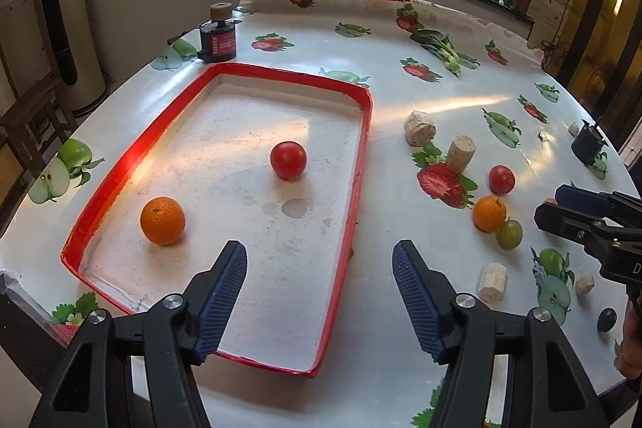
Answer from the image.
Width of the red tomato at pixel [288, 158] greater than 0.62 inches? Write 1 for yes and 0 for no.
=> 1
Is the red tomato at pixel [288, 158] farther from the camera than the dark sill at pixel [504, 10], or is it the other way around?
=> The dark sill.
